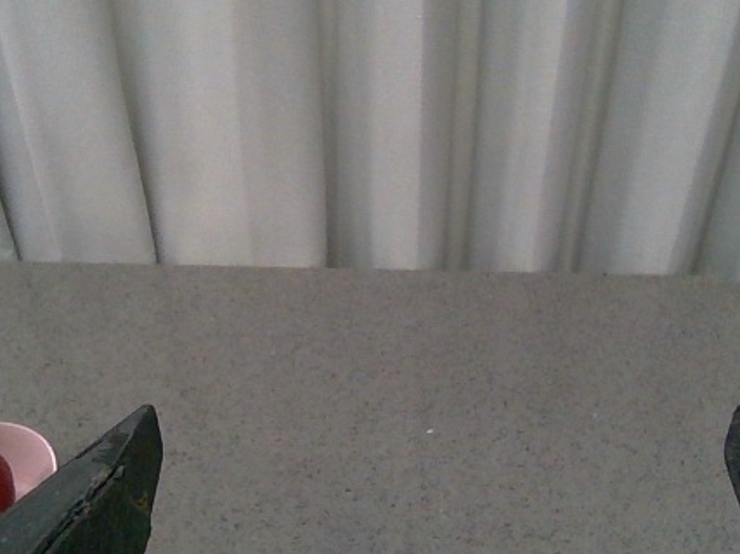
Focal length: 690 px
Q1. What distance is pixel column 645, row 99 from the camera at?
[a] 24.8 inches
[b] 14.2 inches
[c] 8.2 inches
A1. a

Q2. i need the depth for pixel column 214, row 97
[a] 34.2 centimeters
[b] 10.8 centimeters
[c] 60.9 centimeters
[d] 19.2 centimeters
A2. c

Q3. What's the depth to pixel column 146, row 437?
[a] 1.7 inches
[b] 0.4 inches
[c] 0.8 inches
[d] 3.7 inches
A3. d

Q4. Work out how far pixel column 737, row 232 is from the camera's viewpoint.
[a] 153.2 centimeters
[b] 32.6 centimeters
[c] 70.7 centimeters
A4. c

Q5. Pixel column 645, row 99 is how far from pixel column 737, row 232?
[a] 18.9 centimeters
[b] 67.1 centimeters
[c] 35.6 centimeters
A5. a

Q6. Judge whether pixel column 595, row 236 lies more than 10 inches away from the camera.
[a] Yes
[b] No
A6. a

